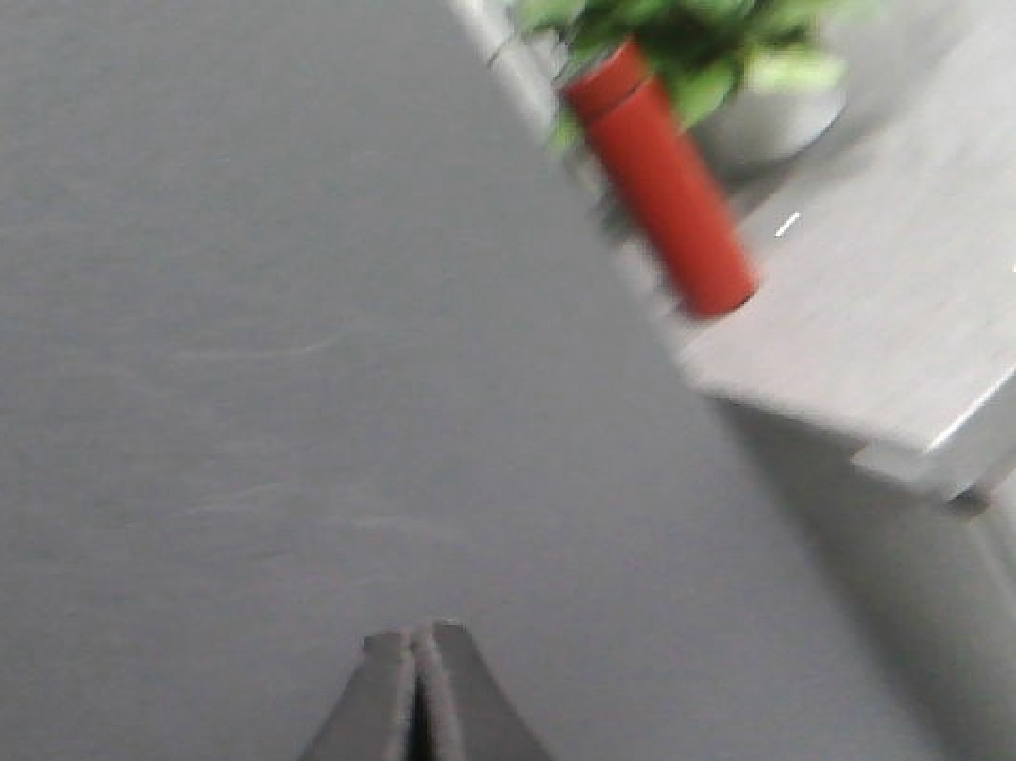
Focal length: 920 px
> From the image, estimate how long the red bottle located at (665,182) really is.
21.4 cm
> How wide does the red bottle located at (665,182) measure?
6.2 cm
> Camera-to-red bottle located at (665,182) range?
67.7 cm
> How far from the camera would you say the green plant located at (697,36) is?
76.9 cm
